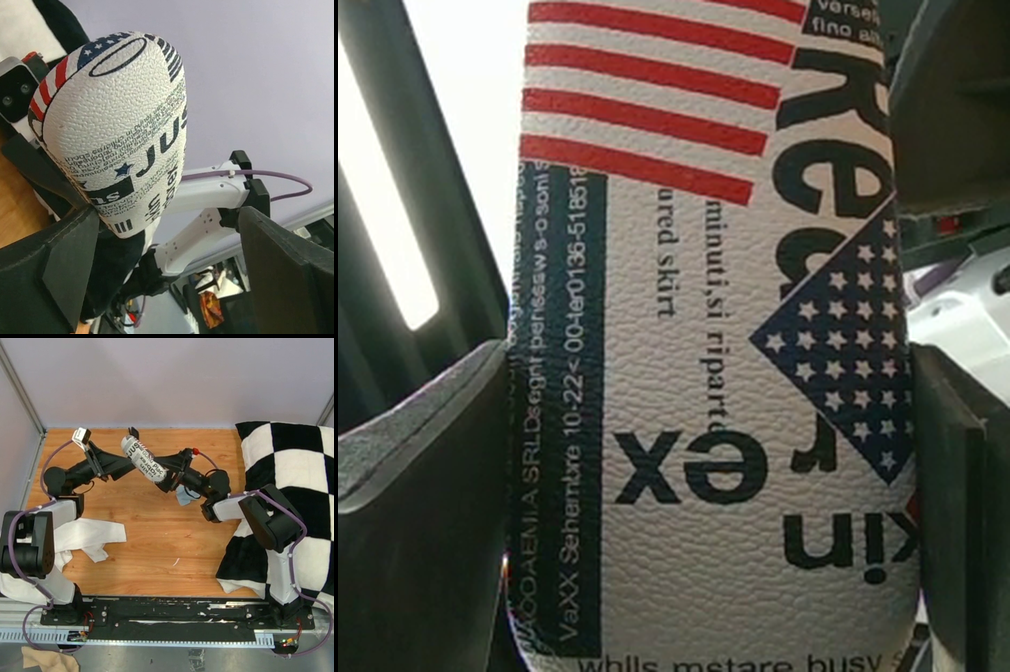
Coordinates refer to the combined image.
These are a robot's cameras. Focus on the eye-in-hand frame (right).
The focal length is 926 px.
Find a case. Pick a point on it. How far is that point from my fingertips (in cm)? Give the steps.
Where the fingertips would meet: at (718, 368), depth ≈ 14.9 cm
Case: at (714, 274), depth ≈ 13.2 cm
Ahead = object depth - fingertip depth = 13.2 - 14.9 = -1.7 cm
Right of the fingertips ≈ 0.0 cm
Down from the fingertips ≈ -1.6 cm
Straight-line distance = √(ahead² + right² + down²) = √((-1.7)² + 0.0² + (-1.6)²) = 2.3 cm
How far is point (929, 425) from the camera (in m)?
0.122
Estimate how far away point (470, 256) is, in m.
2.745
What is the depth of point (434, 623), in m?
0.102
